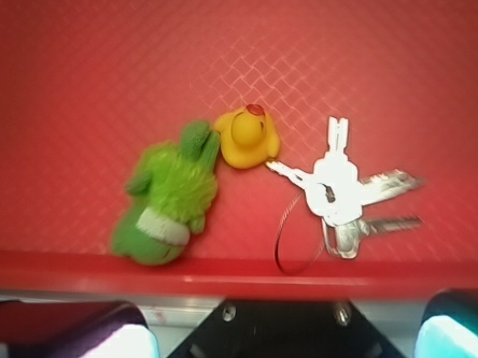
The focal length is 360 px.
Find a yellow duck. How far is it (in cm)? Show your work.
Position in the image: (250, 140)
Edge pixels: (220, 148), (274, 126)
Size in the image = sqrt((274 - 220)^2 + (148 - 126)^2) = 58 px
Physical size ≈ 3.1 cm
Depth = focal length * physical size / size in the image = 360 * 3.1 / 58 = 19.2 cm
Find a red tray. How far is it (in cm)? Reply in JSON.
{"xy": [450, 43], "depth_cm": 20.4}
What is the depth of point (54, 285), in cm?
18.7
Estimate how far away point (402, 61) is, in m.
0.203
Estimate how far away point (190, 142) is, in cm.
17.4
